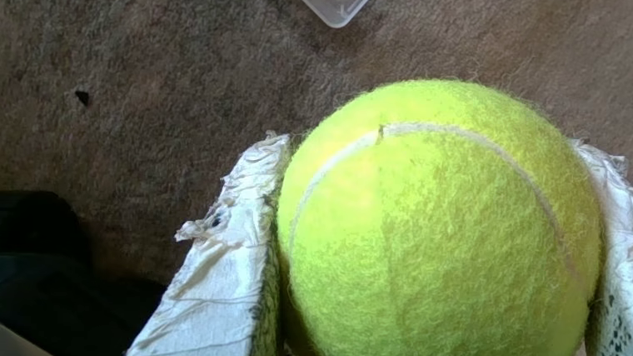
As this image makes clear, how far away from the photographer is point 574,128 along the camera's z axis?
0.480m

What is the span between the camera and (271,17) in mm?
492

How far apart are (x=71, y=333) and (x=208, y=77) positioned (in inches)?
10.35

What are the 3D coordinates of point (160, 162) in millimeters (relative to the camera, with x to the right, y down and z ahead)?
(-148, -14, 539)

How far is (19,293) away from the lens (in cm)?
32.7

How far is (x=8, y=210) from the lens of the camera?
1.536ft

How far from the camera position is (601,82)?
46.7 cm

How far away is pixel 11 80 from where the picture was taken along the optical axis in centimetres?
53.6

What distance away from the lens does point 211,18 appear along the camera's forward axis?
0.499 m

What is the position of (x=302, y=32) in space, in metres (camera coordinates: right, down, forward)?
(-0.011, -0.131, 0.492)

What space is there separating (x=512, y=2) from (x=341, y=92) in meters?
0.174

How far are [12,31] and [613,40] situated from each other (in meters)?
0.545

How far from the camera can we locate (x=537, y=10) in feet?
1.509

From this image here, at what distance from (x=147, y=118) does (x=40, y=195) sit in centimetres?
11.4

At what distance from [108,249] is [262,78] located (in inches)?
9.33

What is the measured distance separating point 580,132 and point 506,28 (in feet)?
0.395

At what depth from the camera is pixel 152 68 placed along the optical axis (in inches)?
20.35

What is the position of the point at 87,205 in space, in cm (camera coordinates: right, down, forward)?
(-22.4, 2.8, 55.9)
